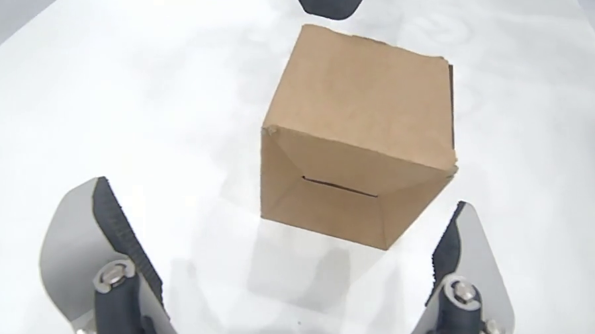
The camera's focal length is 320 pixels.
Please work out how wide the carton is. -> around 80 mm
What's the camera's distance to the carton? -> around 130 mm
